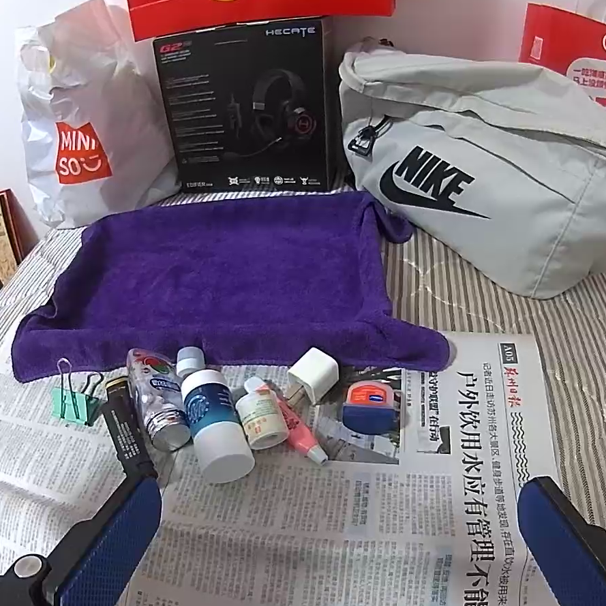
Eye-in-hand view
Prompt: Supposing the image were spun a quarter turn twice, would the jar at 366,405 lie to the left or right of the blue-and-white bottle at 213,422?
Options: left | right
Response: left

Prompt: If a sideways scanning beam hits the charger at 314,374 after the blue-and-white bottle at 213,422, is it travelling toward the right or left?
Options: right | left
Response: right

